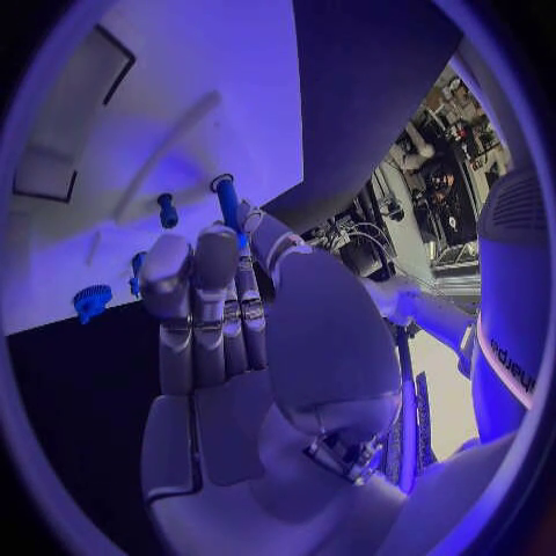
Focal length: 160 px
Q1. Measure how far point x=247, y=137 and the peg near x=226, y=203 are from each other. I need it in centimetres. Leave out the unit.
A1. 5

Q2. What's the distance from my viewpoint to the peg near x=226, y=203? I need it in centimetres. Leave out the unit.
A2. 12

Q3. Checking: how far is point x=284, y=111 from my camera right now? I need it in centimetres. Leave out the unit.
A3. 9

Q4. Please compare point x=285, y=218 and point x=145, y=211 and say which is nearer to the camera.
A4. point x=145, y=211

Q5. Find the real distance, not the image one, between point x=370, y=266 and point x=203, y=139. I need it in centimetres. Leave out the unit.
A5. 152

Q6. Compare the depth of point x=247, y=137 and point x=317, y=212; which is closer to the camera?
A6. point x=247, y=137

